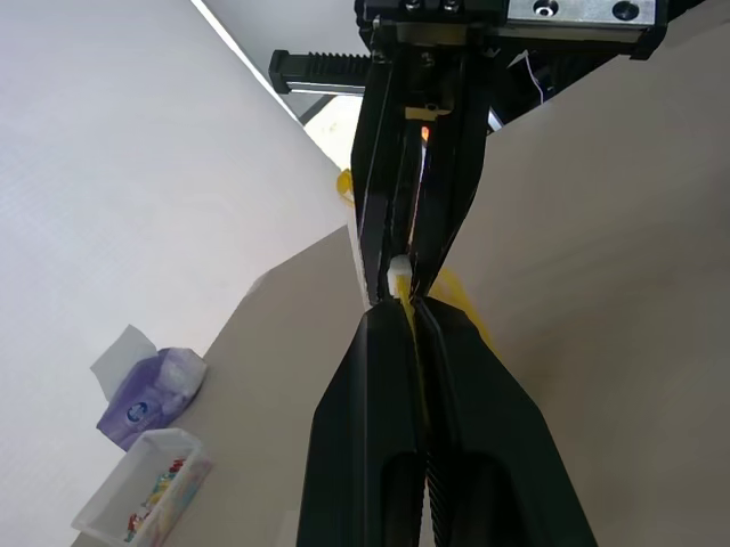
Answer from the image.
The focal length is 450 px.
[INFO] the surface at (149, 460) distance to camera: 0.474 meters
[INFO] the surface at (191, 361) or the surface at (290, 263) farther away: the surface at (290, 263)
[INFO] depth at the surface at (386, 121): 0.141 meters
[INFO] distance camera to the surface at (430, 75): 0.139 meters
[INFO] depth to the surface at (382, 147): 0.139 meters
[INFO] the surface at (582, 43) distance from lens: 0.126 meters
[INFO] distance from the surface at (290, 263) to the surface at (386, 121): 0.675 meters
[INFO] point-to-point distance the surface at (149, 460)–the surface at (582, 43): 0.523 meters
